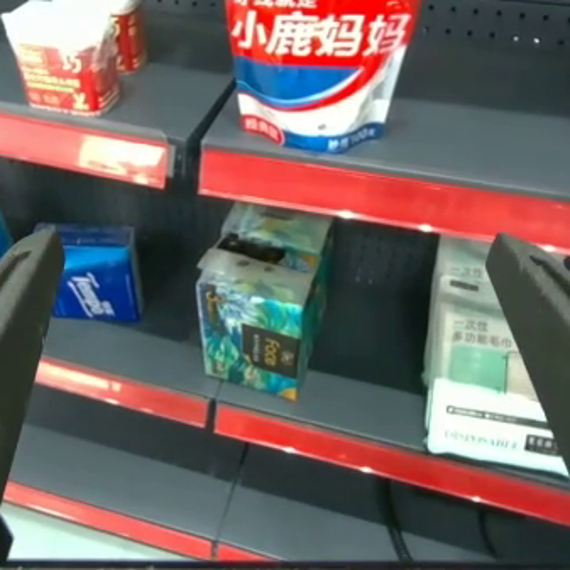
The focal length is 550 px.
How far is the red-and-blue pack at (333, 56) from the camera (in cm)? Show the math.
Real size: about 13.2 cm
Edge pixels: (234, 56), (403, 56)
Size in pixels = 403 - 234 = 169 px
Distance = focal length * real size / size in pixels = 550 * 13.2 / 169 = 43.0 cm
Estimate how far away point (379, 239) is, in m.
0.837
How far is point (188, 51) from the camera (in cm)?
60.2
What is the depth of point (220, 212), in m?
0.872
